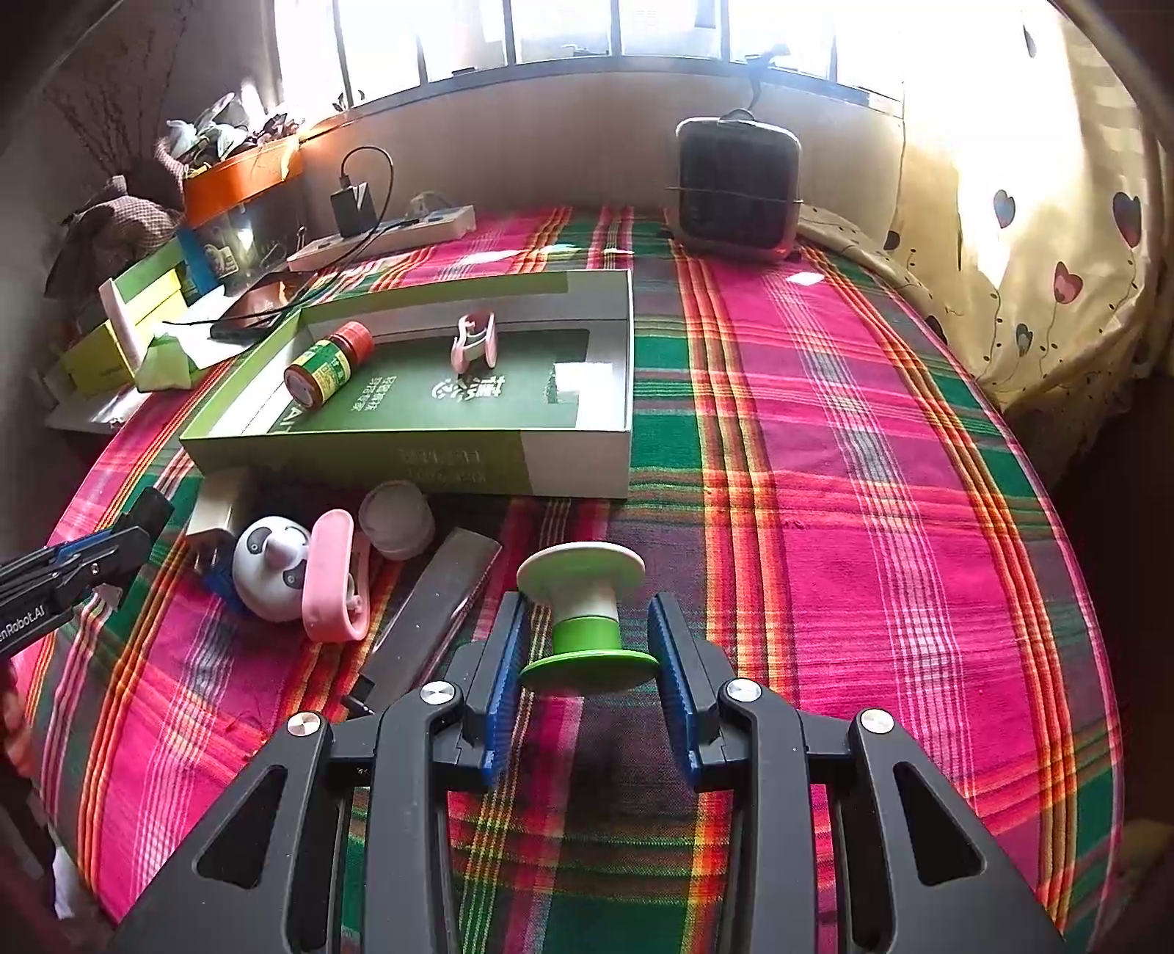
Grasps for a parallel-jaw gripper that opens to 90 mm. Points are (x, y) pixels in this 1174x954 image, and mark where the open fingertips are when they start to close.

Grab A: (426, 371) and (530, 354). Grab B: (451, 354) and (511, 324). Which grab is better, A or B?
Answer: A

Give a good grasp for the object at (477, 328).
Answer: [[443, 356], [517, 346]]

